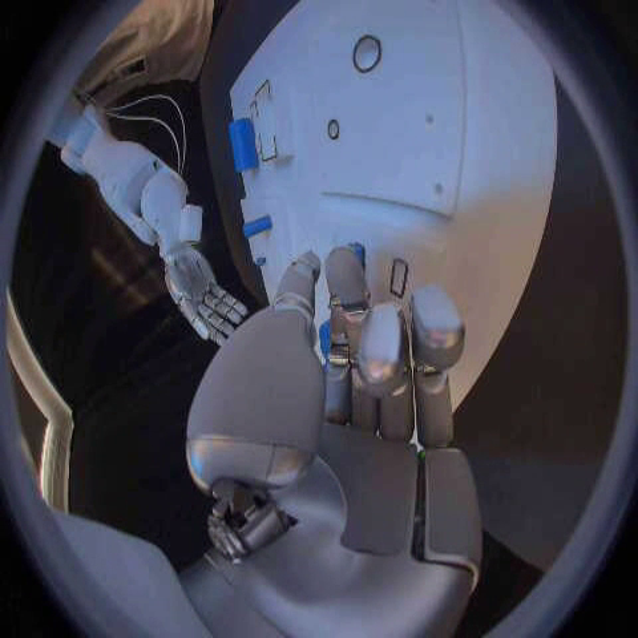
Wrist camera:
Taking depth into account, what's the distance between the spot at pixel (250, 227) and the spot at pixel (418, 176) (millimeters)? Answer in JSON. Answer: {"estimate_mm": 187}
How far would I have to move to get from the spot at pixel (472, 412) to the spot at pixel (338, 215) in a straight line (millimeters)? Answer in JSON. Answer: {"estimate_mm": 177}
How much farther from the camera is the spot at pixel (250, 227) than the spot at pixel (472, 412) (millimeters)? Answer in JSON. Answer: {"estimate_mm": 91}
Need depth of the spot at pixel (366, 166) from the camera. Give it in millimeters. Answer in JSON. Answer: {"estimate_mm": 100}
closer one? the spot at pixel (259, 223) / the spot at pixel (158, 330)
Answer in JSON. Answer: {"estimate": "spot at pixel (259, 223)"}
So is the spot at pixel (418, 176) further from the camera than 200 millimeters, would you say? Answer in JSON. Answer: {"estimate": false}
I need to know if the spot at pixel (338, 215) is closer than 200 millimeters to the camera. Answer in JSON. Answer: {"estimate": true}
